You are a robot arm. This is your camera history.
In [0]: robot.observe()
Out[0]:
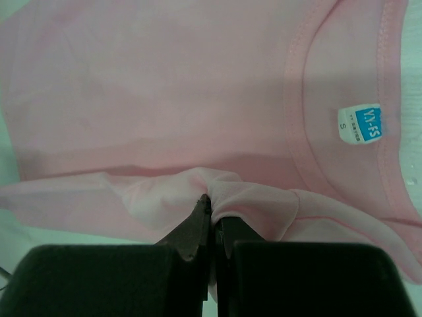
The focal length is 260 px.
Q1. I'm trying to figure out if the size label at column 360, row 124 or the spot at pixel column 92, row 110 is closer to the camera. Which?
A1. size label at column 360, row 124

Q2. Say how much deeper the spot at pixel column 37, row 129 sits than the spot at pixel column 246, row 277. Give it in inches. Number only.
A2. 15.1

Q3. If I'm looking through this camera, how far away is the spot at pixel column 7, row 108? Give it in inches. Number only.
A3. 18.3

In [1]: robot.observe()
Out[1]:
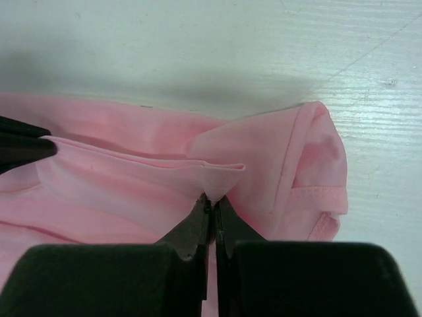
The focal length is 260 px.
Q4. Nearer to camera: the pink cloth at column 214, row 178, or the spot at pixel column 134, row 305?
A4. spot at pixel column 134, row 305

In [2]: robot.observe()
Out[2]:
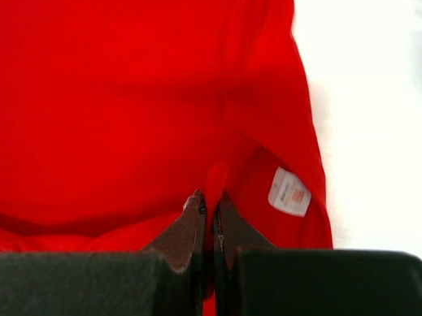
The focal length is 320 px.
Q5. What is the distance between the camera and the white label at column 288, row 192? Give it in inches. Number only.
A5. 8.0

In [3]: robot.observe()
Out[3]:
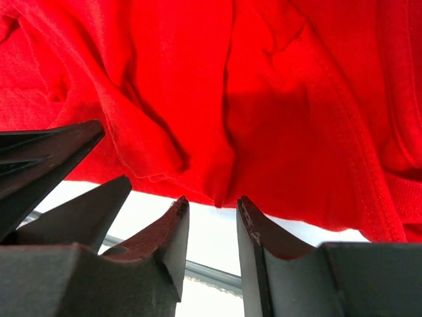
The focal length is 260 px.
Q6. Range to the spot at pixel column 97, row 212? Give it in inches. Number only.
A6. 6.8

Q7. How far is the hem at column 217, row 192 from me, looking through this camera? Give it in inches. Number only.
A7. 6.3

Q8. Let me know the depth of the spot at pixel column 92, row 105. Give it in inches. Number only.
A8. 7.5

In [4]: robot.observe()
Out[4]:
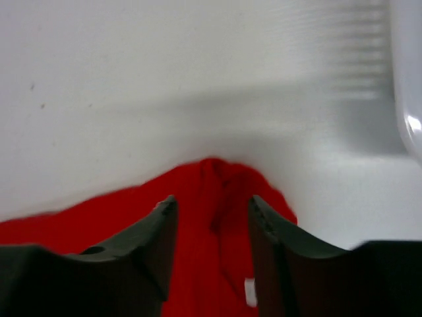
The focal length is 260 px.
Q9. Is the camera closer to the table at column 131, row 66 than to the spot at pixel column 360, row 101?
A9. no

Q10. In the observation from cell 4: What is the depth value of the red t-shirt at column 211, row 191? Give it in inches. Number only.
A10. 10.2

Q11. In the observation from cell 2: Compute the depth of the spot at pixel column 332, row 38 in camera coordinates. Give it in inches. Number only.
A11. 7.7

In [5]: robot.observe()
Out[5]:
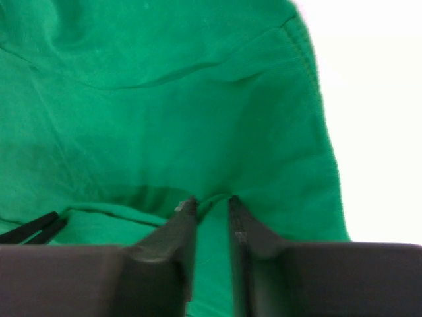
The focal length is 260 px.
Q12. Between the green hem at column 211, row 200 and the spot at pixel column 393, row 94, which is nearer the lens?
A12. spot at pixel column 393, row 94

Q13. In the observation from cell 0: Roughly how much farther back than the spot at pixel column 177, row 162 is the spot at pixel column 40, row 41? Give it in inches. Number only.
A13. 4.3

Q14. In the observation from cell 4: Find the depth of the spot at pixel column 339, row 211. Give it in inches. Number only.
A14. 9.2

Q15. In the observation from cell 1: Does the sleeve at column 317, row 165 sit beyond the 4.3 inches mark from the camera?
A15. yes

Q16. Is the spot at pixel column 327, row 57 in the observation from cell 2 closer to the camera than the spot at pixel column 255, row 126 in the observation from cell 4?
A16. yes

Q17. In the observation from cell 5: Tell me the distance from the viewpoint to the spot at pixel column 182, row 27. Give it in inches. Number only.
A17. 5.3

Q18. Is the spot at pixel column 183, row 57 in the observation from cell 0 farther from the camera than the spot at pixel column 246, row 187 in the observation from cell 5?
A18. yes

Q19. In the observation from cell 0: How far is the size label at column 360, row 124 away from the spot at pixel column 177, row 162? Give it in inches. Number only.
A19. 6.6

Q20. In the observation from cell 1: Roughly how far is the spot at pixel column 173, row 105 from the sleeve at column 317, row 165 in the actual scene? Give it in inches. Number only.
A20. 3.8

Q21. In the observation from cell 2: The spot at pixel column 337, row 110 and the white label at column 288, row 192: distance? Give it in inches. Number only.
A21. 2.4

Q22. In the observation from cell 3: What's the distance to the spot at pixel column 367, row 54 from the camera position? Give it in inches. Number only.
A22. 4.0

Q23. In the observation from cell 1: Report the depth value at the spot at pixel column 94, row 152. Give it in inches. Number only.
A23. 6.9

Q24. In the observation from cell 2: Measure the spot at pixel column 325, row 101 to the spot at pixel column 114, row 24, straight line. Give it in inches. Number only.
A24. 6.5

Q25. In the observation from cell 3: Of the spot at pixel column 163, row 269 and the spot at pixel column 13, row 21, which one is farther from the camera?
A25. spot at pixel column 13, row 21

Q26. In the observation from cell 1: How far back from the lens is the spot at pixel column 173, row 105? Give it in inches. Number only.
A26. 6.8

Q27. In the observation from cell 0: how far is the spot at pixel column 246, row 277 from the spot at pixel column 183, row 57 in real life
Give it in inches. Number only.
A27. 9.5

